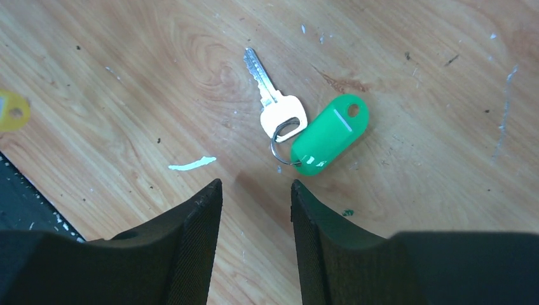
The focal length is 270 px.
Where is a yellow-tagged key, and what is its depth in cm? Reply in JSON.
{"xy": [14, 103], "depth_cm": 20.1}
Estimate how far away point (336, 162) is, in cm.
14.4
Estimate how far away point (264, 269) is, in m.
0.166
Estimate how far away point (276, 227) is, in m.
0.160
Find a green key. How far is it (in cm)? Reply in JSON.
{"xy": [337, 126], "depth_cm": 12.7}
